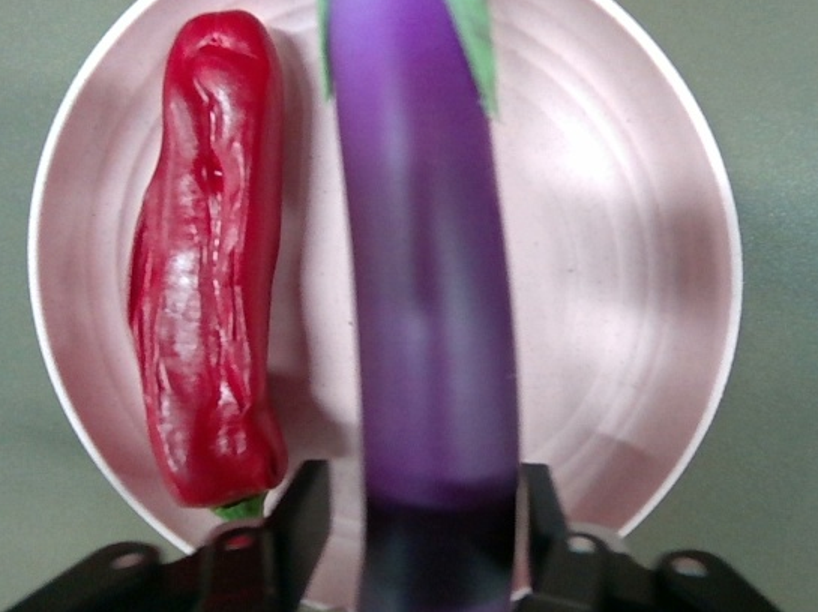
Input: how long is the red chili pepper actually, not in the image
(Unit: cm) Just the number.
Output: 13.2
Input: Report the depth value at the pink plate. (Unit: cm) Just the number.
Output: 17.3
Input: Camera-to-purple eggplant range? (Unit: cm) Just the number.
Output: 14.2
